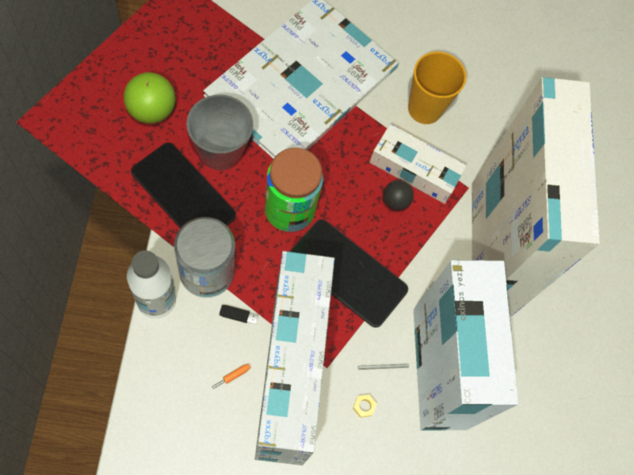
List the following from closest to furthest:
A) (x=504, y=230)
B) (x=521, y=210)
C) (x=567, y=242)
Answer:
(x=567, y=242)
(x=521, y=210)
(x=504, y=230)

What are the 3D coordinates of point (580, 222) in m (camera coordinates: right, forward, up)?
(0.276, 0.868, 0.015)

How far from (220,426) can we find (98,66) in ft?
1.808

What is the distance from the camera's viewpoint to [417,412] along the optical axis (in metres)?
1.076

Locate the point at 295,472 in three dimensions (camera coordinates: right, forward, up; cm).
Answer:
(-2.6, 103.5, -29.4)

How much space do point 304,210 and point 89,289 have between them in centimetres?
106.9

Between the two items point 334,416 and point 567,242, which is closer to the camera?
point 567,242

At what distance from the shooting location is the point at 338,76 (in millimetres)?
1223

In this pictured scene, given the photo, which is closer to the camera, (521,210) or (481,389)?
(481,389)

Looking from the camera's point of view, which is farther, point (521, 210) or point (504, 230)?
point (504, 230)

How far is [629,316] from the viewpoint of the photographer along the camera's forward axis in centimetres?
115.1

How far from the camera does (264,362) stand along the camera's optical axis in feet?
3.542

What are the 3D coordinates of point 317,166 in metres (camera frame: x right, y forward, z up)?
(0.001, 1.041, 0.089)

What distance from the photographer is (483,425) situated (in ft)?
3.538

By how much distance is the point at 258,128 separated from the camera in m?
1.181

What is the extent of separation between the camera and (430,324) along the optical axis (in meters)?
1.021

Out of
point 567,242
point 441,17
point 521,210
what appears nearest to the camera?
point 567,242

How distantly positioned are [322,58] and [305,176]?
0.274 meters

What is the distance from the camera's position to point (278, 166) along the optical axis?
1036 millimetres

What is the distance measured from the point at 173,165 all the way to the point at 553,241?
1.784 feet

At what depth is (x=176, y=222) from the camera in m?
1.127

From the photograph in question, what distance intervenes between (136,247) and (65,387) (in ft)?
1.224

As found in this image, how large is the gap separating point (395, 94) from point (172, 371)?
522 millimetres
